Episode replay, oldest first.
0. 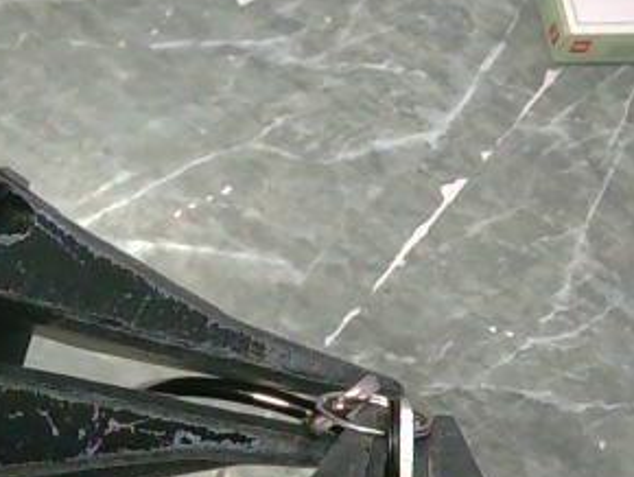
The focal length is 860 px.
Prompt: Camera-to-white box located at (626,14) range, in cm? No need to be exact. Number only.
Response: 57

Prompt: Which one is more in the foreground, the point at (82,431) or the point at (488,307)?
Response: point at (82,431)

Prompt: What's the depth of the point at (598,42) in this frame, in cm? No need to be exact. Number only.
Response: 57

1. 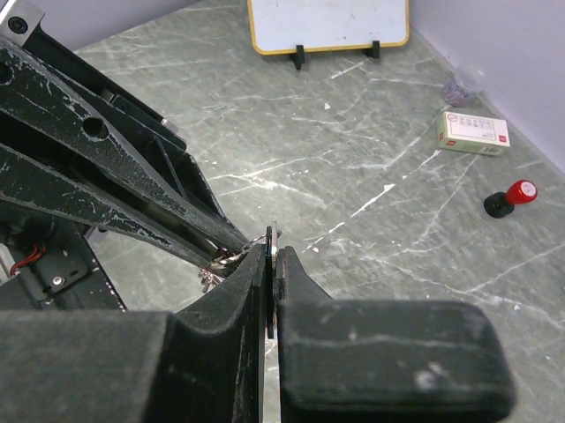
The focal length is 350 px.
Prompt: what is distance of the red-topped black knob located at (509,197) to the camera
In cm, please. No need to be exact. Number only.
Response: 53

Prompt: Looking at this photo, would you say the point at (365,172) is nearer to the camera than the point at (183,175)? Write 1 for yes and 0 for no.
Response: 0

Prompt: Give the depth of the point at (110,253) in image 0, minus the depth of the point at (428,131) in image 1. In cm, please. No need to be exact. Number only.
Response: -47

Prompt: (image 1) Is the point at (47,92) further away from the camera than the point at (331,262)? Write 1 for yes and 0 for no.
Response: 0

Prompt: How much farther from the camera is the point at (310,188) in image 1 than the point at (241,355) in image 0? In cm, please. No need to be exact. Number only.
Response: 40

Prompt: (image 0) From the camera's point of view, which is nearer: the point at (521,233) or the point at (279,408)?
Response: point at (279,408)

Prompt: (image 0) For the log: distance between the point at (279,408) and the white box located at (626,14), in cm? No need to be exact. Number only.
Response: 50

